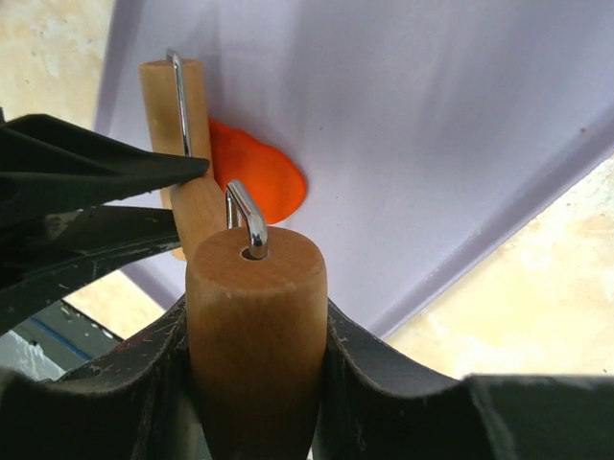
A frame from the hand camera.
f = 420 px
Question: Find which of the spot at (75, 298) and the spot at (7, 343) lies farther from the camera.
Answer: spot at (7, 343)

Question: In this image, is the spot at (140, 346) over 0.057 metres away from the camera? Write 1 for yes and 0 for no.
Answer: 1

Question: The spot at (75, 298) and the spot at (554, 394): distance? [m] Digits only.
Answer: 0.444

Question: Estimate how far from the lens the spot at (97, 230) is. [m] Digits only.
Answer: 0.166

